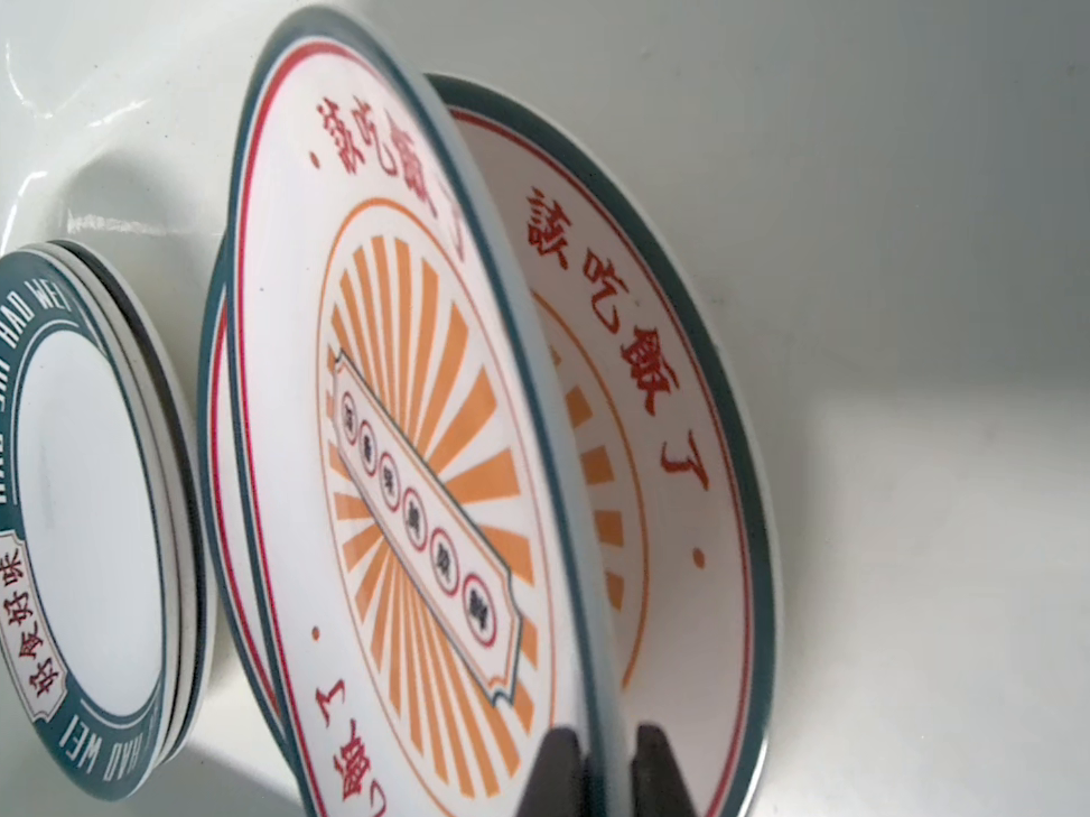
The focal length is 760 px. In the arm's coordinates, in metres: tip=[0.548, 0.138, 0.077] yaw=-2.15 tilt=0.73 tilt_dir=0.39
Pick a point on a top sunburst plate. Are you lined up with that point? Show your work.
Top sunburst plate: pixel (406, 471)
Going straight down, the gripper lands at: (763, 601)
Offset right in the image ≈ -0.064 m
Offset up in the image ≈ 0.018 m
Image right, in the arm's axes = (cos(yaw), sin(yaw)) = (cos(-2.15), sin(-2.15)) = (-0.547, -0.837)
Image up, in the arm's axes = (-sin(yaw), cos(yaw)) = (0.837, -0.547)
Move = offset right × image right + offset up × image up = -0.064 × (-0.547, -0.837) + 0.018 × (0.837, -0.547) = (0.050, 0.044) m
Goal = tip + move = (0.548, 0.138) + (0.050, 0.044) = (0.598, 0.182) m
Length of the move = √(0.050² + 0.044²) = 0.067 m
Lined up (within 0.02 m)? 0.067 ≥ 0.02, so no
